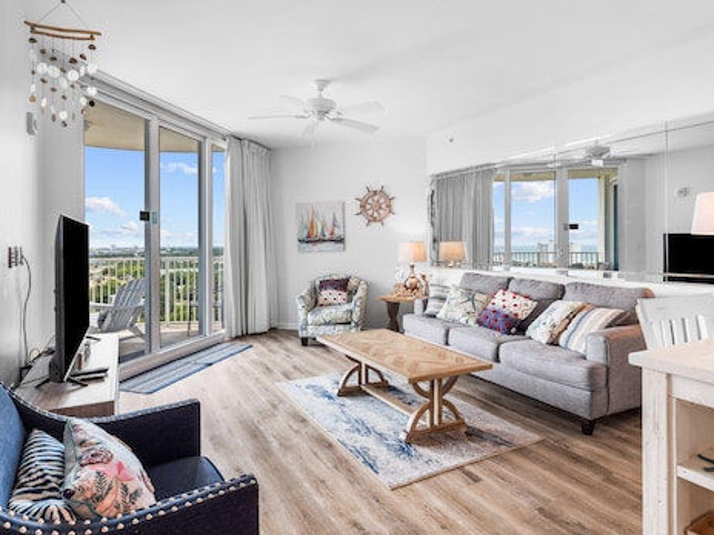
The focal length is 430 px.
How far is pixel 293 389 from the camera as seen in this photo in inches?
143

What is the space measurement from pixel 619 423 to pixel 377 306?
3.23m

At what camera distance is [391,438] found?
9.07 feet

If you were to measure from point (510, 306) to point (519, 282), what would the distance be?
401mm

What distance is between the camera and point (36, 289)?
8.49ft

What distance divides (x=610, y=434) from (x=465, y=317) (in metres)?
1.56

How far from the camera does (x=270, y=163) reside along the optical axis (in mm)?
6080

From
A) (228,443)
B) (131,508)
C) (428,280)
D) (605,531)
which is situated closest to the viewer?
(131,508)

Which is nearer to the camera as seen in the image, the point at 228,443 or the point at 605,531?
the point at 605,531

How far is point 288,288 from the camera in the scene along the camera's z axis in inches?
241

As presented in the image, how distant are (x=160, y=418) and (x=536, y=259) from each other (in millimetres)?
3753

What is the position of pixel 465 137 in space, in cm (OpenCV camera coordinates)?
(124, -150, 497)

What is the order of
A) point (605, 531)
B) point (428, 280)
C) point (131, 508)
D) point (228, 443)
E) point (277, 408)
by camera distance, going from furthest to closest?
point (428, 280)
point (277, 408)
point (228, 443)
point (605, 531)
point (131, 508)

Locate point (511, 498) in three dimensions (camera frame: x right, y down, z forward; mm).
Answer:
(739, 1111, 2168)

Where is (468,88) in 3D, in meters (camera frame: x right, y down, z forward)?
(1.00, -1.63, 3.89)

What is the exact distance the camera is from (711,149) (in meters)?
2.96

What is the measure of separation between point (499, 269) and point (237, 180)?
3357 mm

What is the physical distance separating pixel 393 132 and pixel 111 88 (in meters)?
3.23

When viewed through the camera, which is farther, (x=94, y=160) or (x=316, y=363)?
(x=316, y=363)

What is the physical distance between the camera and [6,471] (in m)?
1.03

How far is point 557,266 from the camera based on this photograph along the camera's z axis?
4.11 metres

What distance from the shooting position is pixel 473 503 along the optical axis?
2128mm

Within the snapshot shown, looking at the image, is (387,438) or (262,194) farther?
(262,194)
